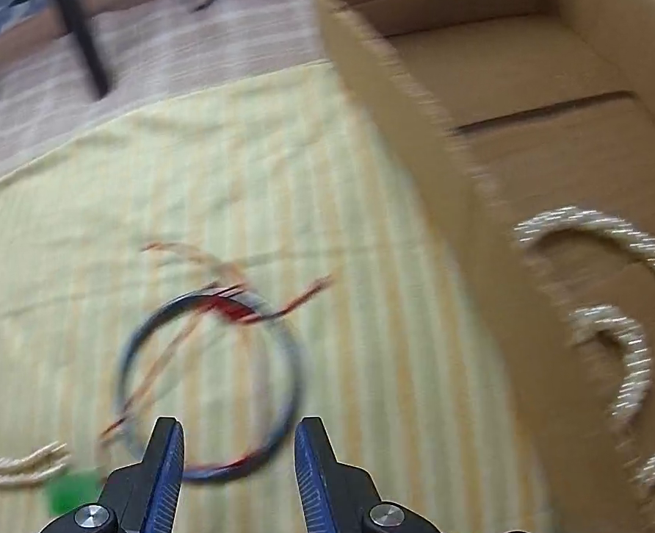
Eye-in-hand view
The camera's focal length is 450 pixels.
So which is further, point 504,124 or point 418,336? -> Point 504,124.
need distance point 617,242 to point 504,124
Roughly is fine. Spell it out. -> Seventy-two millimetres.
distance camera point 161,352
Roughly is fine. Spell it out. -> One hundred fifty-nine millimetres.
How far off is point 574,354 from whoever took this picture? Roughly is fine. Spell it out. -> Eighty-four millimetres.
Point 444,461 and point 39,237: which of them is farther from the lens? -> Point 39,237.
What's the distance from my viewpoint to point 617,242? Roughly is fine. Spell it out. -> One hundred fifty-five millimetres.
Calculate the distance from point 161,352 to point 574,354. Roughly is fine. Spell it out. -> One hundred thirty-eight millimetres.
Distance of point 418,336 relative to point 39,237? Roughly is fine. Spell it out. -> One hundred eighty-four millimetres.
